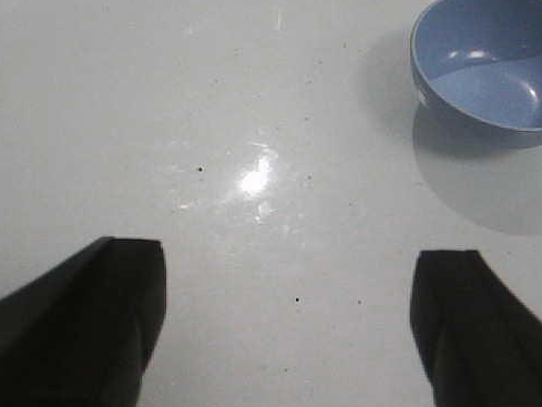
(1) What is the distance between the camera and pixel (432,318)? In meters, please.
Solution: 0.096
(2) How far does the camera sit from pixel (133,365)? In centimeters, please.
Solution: 9.4
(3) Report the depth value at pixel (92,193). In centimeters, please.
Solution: 38.4
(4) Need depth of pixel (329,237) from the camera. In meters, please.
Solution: 0.359
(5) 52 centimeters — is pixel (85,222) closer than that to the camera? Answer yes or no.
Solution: Yes
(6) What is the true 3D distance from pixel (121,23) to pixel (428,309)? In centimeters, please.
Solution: 43.7
